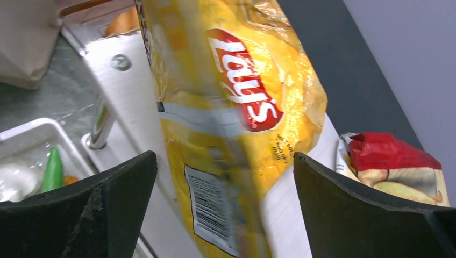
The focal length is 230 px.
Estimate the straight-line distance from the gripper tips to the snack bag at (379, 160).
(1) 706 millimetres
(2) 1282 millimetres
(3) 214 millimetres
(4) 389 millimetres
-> 3
